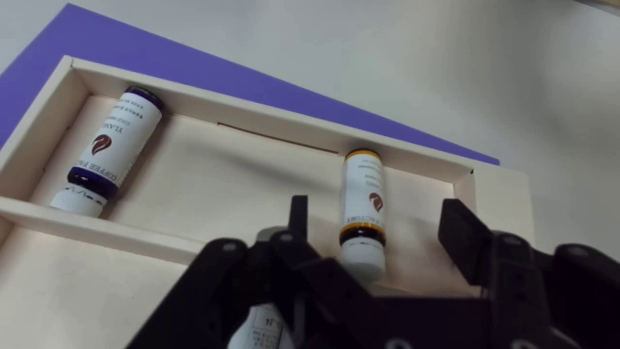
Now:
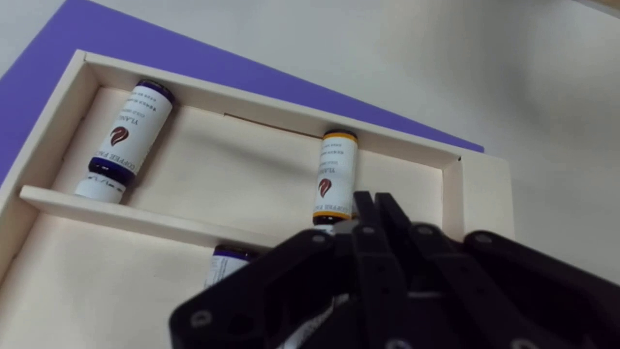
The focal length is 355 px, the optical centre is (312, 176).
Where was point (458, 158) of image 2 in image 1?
[470, 171]
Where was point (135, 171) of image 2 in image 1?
[118, 183]
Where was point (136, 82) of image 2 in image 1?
[125, 89]
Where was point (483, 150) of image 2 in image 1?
[499, 163]
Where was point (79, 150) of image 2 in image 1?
[62, 161]
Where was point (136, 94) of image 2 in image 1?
[123, 101]
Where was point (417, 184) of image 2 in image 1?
[427, 200]
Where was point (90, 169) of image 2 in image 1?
[69, 180]
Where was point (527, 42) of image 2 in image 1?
[545, 52]
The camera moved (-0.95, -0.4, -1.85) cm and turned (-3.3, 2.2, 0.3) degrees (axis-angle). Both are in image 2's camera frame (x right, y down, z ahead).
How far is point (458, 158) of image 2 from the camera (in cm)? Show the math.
In image 1: (470, 171)
Lens distortion: small
With the camera's turn undone = (470, 171) rotated by (3.3, -2.2, -0.3) degrees = (454, 150)
Disparity in y = 150 - 158 = -8 px, too small to triangulate
Estimated depth ≈ 24.3 cm
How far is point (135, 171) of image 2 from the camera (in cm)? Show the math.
In image 1: (118, 183)
Lens distortion: small
With the camera's turn undone = (118, 183) rotated by (3.3, -2.2, -0.3) degrees = (100, 164)
Disparity in x = 100 - 135 = -35 px
Pixels from centre = 100 - 312 = -212 px
Depth = (focal length × move right - pixels from centre × move ahead) / disparity = (355 × (-0.95) - (-212) × (-1.85)) / (-35) = (-337.25 - 392.2) / (-35) = -729.45 / (-35) = 20.8 cm
